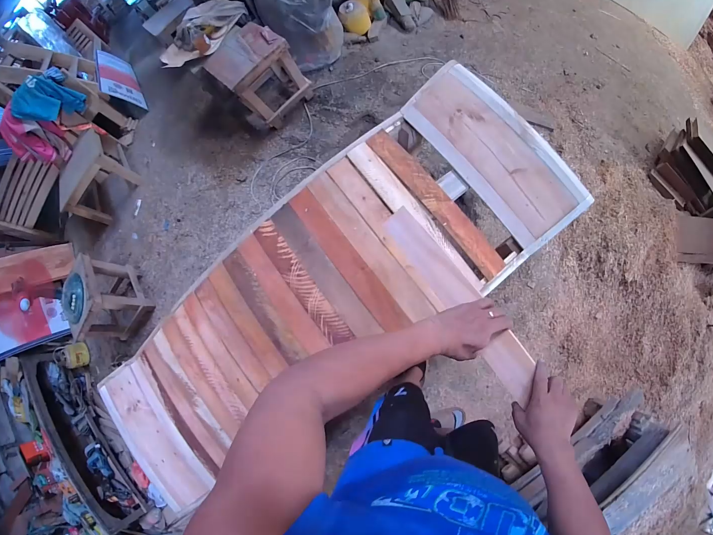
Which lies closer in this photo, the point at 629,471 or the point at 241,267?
the point at 629,471

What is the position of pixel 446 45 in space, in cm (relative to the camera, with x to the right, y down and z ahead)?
(46.7, -129.0, 139.0)

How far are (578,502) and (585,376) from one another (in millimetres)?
1017

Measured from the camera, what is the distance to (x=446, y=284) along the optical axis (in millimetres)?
590

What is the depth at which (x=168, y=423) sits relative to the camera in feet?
3.016

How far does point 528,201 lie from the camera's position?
0.756m

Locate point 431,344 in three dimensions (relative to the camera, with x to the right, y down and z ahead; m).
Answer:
(0.109, 0.113, 0.435)

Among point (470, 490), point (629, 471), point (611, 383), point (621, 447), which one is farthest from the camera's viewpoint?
point (611, 383)

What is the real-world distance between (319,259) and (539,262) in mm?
933

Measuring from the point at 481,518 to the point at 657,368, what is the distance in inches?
49.09

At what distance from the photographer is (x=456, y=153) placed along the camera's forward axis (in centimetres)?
84.5

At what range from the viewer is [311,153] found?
1406mm

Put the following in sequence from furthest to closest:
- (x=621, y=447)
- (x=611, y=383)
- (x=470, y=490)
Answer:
(x=611, y=383), (x=621, y=447), (x=470, y=490)

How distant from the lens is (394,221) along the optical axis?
71.3cm

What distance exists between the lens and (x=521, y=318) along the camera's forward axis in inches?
45.45

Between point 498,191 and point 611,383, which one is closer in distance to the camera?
point 498,191

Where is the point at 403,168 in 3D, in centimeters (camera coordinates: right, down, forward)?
(13.3, -29.0, 86.6)

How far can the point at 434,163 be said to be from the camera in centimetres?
128.7

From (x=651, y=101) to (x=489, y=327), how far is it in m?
2.429

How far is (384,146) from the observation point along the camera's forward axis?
897mm

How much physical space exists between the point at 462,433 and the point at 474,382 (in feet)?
1.638

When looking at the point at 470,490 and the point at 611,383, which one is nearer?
the point at 470,490

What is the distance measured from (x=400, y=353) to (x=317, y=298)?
19.33 inches
